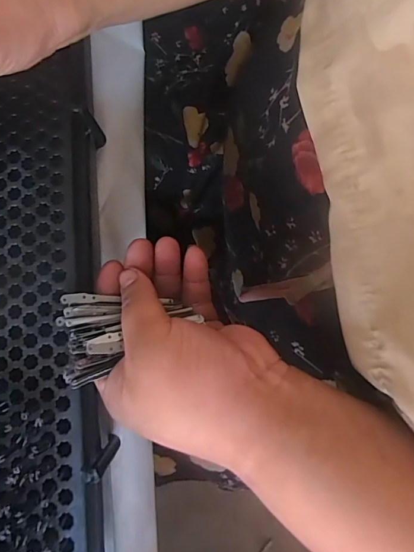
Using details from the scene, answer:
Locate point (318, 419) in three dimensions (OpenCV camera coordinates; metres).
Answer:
(0.052, 0.065, 0.216)

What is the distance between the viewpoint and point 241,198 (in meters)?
0.33

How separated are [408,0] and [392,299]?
0.437ft

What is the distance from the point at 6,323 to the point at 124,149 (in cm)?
16.9

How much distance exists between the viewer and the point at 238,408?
0.667 ft

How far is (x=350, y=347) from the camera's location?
0.791ft

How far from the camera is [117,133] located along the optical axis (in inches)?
13.08

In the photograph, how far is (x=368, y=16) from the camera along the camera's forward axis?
179 millimetres

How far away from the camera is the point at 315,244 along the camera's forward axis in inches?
10.53

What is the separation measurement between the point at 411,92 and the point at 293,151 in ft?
0.26

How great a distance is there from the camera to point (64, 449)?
242mm

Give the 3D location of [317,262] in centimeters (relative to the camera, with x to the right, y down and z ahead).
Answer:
(6.8, -1.2, 26.8)

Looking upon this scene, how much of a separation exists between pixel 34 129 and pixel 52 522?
0.22 metres

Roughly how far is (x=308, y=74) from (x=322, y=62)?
0.01 m

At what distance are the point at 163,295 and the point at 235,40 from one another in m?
0.22

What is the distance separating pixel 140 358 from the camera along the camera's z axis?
21.1 centimetres

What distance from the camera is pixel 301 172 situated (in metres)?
0.26

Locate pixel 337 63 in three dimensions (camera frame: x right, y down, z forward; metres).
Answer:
(0.068, -0.114, 0.212)
